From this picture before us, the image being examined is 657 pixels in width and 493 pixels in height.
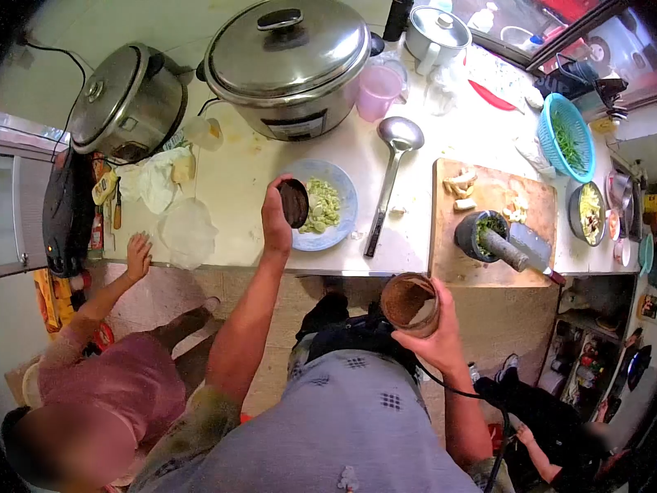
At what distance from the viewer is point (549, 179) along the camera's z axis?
593 mm

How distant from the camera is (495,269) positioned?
1.843 feet

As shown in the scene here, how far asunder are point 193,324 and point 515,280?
4.747ft

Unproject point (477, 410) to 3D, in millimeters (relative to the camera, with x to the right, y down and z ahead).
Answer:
(259, 285, 314)

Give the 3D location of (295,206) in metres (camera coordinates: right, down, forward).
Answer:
(-0.058, -0.071, 0.445)

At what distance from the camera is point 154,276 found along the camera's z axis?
1.47m

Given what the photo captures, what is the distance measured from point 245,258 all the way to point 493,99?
871mm

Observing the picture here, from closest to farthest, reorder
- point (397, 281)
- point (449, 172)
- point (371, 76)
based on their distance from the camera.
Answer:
point (397, 281) → point (371, 76) → point (449, 172)

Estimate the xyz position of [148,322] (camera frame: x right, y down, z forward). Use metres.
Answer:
(-1.422, 0.582, 1.549)

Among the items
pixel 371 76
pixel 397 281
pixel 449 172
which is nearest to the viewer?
pixel 397 281

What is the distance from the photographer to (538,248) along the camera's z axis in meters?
0.56

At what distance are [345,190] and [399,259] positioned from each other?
0.21 meters

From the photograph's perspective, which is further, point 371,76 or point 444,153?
point 444,153

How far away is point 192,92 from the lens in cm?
55.6

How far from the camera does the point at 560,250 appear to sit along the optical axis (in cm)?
59.1

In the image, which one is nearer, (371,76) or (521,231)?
(371,76)

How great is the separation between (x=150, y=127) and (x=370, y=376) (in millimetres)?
764

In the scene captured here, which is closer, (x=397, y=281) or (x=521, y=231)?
(x=397, y=281)

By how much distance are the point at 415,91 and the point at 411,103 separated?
0.04 metres

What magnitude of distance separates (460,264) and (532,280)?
0.29 meters

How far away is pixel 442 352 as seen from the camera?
1.075ft

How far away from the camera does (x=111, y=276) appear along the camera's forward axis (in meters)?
1.66

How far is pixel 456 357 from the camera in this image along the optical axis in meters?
0.32
